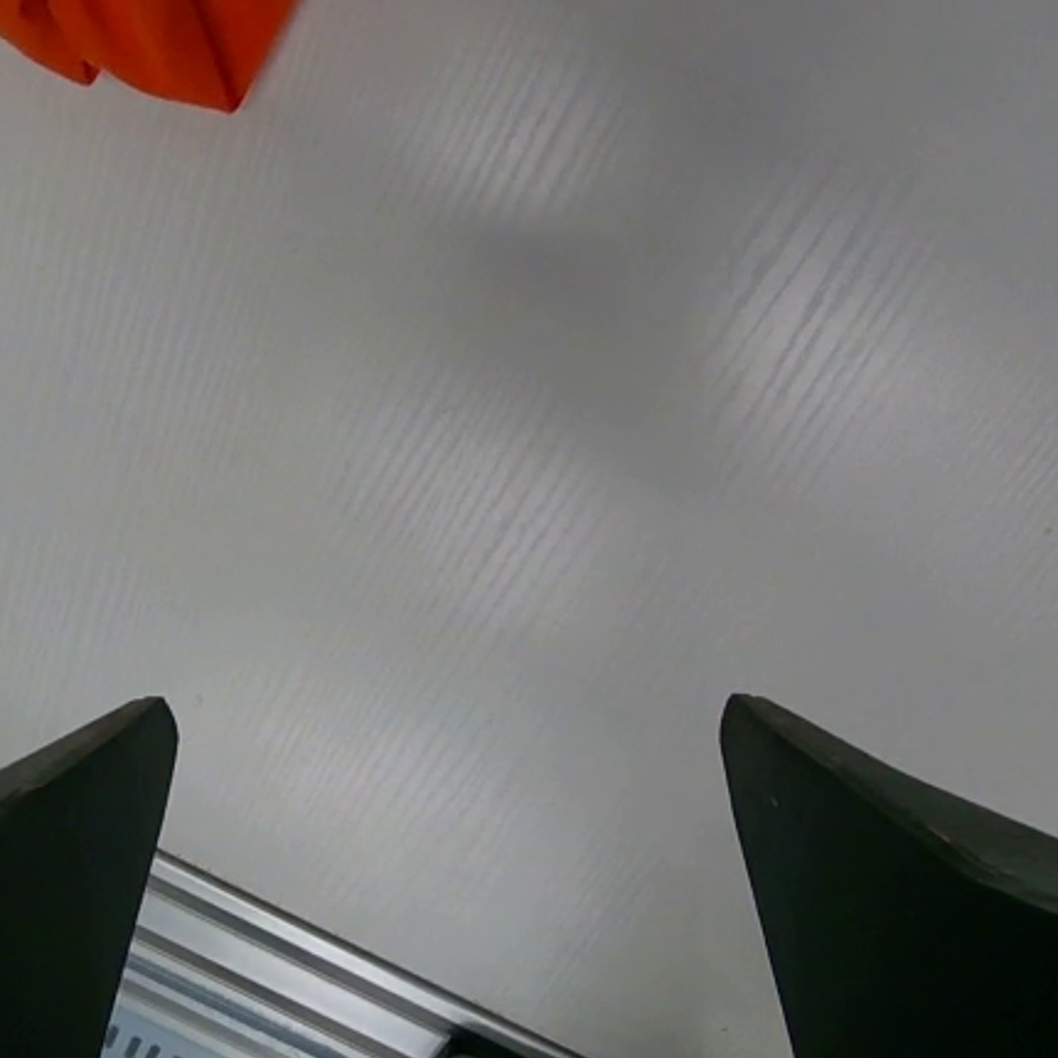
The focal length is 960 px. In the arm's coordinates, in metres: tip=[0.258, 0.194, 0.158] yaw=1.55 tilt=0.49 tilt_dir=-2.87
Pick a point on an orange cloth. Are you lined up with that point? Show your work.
Orange cloth: at (190, 50)
Where the gripper would land: (526, 465)
Offset right in the image: about -0.082 m
Offset up in the image: about 0.106 m
Image right, in the arm's axes = (cos(yaw), sin(yaw)) = (cos(1.55), sin(1.55)) = (0.021, 1.000)
Image up, in the arm's axes = (-sin(yaw), cos(yaw)) = (-1.000, 0.021)
Move = offset right * image right + offset up * image up = -0.082 * (0.021, 1.000) + 0.106 * (-1.000, 0.021) = (-0.108, -0.080) m
Goal = tip + move = (0.258, 0.194) + (-0.108, -0.080) = (0.150, 0.114) m
Distance to move = sqrt((-0.108)^2 + (-0.080)^2) = 0.134 m
Lined up (within 0.02 m)? 0.134 >= 0.02, so no
